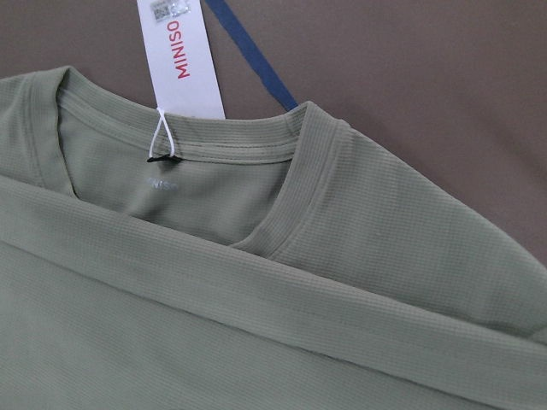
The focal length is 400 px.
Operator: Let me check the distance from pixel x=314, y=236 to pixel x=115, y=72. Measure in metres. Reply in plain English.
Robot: That's roughly 0.163 meters.
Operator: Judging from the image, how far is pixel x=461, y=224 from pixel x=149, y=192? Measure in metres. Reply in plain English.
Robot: Around 0.184 meters, point to point.
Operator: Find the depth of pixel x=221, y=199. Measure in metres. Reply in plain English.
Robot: Its depth is about 0.240 meters.
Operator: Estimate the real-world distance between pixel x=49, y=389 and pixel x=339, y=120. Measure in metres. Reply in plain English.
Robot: Roughly 0.250 meters in a straight line.
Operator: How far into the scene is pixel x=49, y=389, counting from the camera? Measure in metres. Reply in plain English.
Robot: The camera is 0.256 meters from pixel x=49, y=389.
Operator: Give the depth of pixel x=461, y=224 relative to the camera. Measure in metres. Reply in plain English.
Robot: That's 0.213 meters.
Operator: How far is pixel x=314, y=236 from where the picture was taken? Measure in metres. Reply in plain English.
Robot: 0.229 meters, roughly.
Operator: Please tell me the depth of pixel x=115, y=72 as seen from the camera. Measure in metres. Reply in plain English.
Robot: The depth is 0.252 meters.
